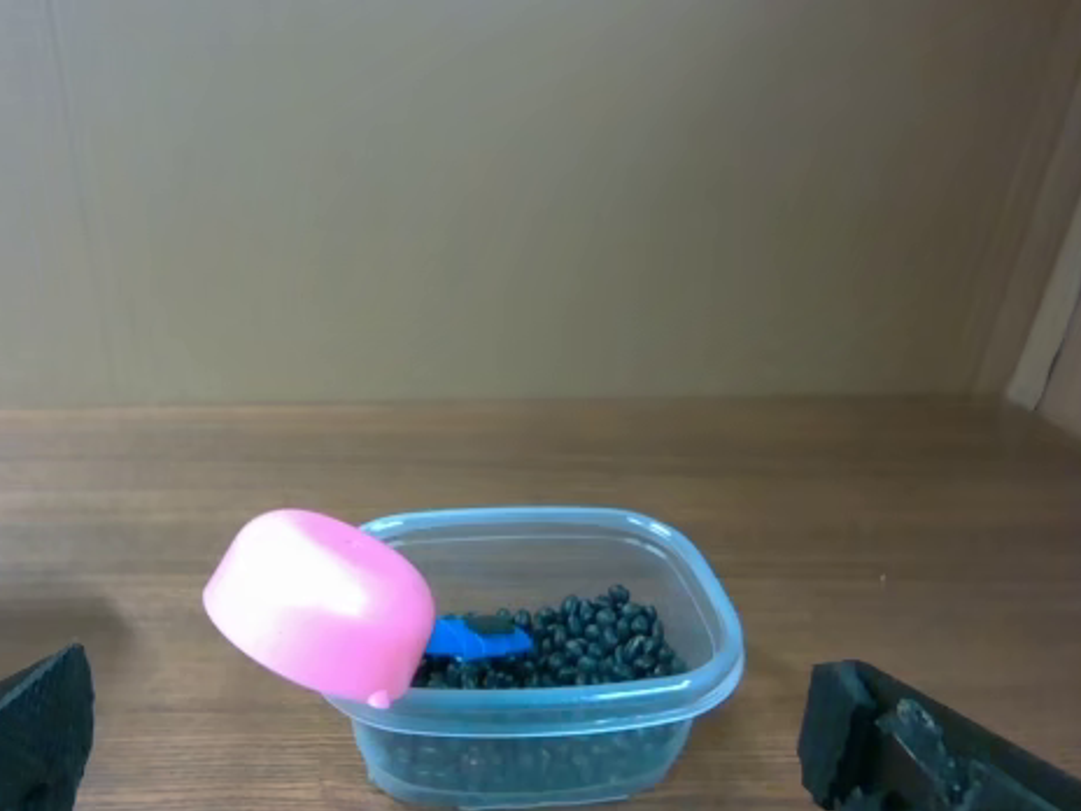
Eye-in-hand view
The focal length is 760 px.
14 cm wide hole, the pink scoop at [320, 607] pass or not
yes
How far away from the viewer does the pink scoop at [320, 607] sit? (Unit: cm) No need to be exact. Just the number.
22
